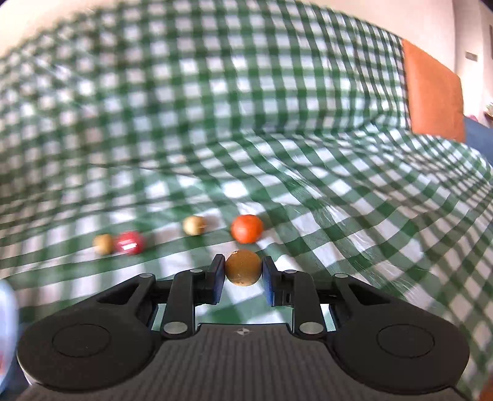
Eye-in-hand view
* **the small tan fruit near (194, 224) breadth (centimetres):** 3
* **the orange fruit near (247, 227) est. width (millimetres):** 40
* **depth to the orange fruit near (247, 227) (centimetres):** 28
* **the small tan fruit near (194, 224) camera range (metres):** 0.29
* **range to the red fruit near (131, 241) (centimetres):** 26
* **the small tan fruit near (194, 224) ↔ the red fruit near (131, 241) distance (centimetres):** 9
